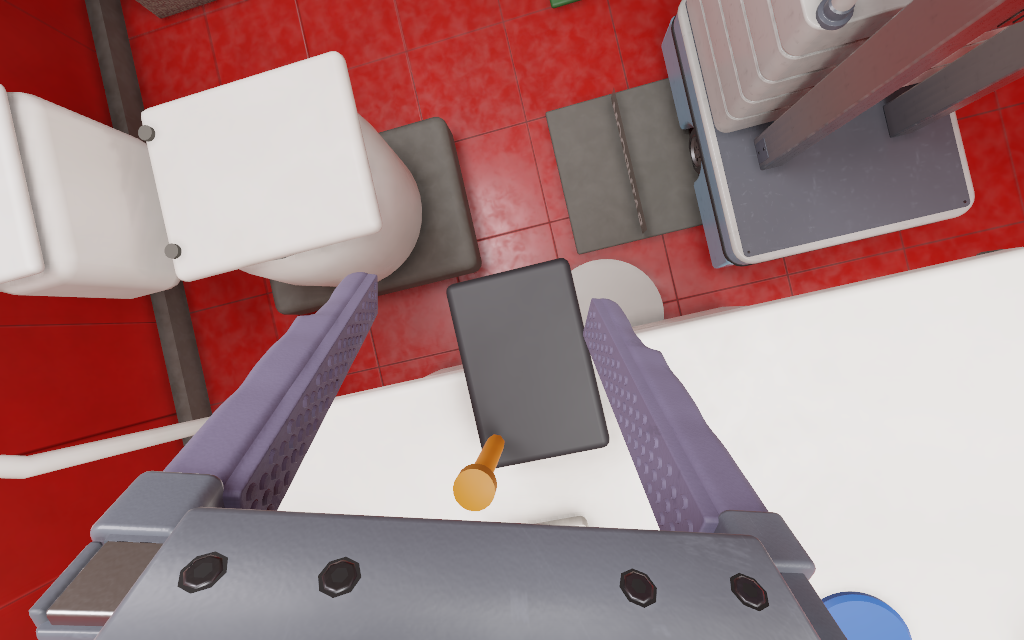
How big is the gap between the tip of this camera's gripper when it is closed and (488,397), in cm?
24.7

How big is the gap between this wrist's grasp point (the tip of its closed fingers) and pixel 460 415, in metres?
0.341

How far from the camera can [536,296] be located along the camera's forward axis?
39.6 cm

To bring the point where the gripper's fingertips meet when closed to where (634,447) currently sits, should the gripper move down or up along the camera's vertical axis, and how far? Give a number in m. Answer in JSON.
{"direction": "down", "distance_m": 0.039}

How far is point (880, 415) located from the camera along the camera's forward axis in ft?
1.447

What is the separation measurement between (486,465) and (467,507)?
0.034 meters

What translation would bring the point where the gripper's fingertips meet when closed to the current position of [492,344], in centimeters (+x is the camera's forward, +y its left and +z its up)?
(23.3, 0.8, -2.8)

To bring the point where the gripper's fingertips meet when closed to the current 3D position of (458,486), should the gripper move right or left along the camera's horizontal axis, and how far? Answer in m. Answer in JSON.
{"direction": "left", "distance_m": 0.024}

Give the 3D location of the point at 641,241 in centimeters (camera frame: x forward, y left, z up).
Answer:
(130.9, -39.3, 23.8)

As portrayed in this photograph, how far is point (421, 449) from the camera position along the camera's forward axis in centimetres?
49.2

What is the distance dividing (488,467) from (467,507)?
0.034 meters

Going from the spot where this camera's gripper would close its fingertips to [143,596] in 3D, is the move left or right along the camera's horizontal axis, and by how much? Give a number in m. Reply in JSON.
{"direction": "left", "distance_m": 0.029}

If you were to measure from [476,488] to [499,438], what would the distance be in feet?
0.320

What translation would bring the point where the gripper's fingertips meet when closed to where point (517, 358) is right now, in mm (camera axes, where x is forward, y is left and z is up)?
(231, -16, -41)

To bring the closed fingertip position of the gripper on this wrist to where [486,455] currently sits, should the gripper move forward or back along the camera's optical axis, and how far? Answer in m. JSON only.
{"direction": "forward", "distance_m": 0.160}

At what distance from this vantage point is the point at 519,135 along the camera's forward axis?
4.404 ft

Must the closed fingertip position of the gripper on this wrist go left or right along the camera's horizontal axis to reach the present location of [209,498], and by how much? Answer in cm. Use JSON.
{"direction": "left", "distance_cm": 3.7}

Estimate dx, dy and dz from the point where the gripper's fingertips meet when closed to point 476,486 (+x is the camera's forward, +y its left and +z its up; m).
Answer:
(0.111, 0.012, -0.113)

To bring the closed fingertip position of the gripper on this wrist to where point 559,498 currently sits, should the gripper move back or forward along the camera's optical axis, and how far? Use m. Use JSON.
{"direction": "forward", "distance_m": 0.309}

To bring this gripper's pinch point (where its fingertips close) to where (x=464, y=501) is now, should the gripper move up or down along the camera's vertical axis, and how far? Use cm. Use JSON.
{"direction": "down", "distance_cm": 12.4}
